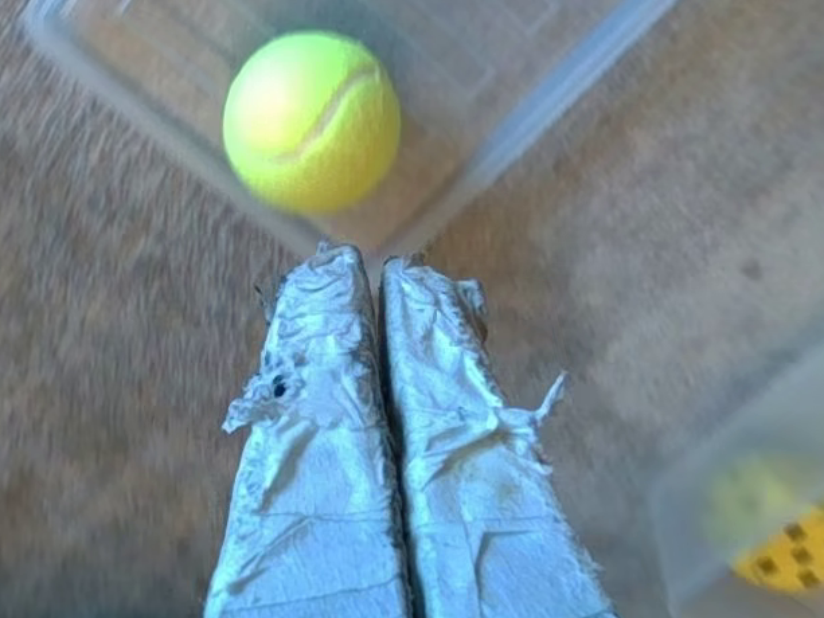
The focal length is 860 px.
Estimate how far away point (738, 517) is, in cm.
37.5
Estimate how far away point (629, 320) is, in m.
0.392
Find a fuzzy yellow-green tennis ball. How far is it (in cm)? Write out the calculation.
Position in the image: (309, 110)
Opposite edges: (311, 31), (311, 214)
Apparent size = 214 - 31 = 183 px
Physical size ≈ 6.4 cm
Depth = focal length * physical size / apparent size = 860 * 6.4 / 183 = 30.1 cm
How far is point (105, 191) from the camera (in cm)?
37.9
